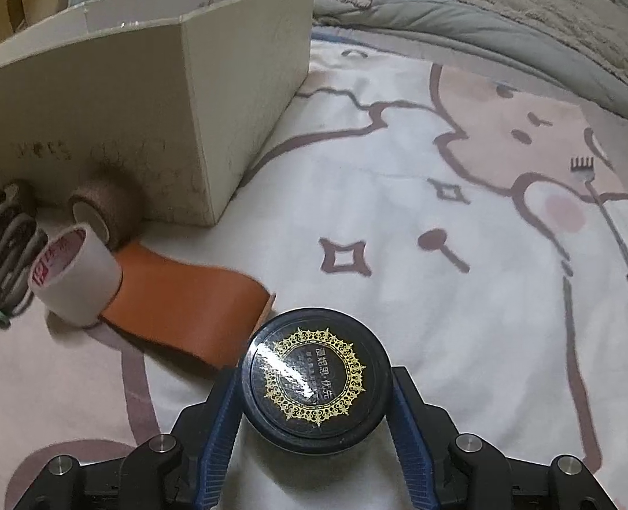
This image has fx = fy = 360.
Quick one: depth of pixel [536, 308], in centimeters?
17 cm

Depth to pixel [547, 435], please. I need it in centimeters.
12 cm

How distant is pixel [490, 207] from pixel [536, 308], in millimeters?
84 mm

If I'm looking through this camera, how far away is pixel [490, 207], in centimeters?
23 cm

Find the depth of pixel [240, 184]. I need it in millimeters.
219 mm

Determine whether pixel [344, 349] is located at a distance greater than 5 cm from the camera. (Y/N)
Y

